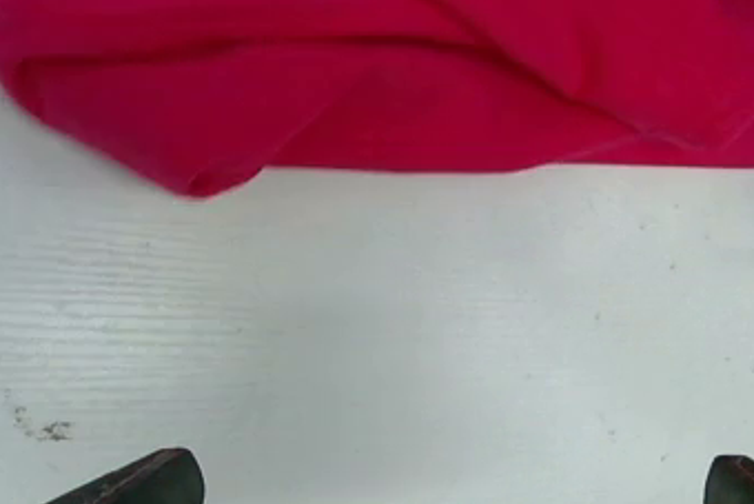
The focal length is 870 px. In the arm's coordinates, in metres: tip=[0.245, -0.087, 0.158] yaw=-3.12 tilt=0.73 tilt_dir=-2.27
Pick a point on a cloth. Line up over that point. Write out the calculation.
Cloth: at (218, 1)
Going straight down, the gripper lands at: (228, 283)
Offset right in the image ≈ -0.001 m
Offset up in the image ≈ 0.079 m
Image right, in the arm's axes = (cos(yaw), sin(yaw)) = (cos(-3.12), sin(-3.12)) = (-1.000, -0.022)
Image up, in the arm's axes = (-sin(yaw), cos(yaw)) = (0.022, -1.000)
Move = offset right × image right + offset up × image up = -0.001 × (-1.000, -0.022) + 0.079 × (0.022, -1.000) = (0.003, -0.079) m
Goal = tip + move = (0.245, -0.087) + (0.003, -0.079) = (0.248, -0.166) m
Length of the move = √(0.003² + (-0.079)²) = 0.079 m
Already lined up (within 0.02 m)? 0.079 ≥ 0.02, so no
